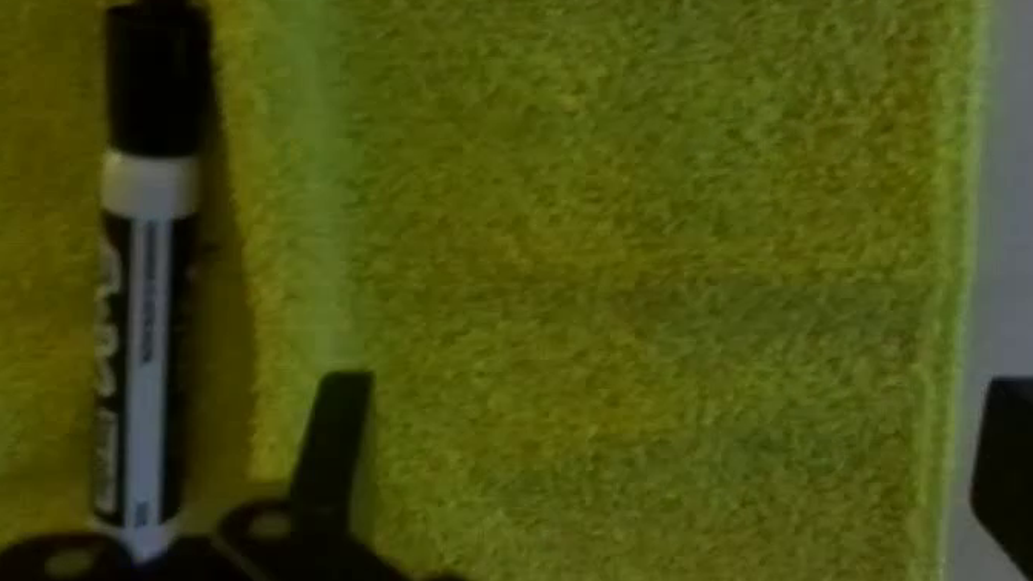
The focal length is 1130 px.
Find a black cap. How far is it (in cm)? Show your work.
Pixel: (159, 28)
Edges: (106, 71), (210, 68)
Apparent size = sqrt((210 - 106)^2 + (71 - 68)^2) = 104 px
Real size ≈ 1.9 cm
Depth = focal length * real size / apparent size = 1130 * 1.9 / 104 = 20.6 cm
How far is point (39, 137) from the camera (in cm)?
21.7
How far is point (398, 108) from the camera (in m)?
0.197
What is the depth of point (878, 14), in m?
0.175
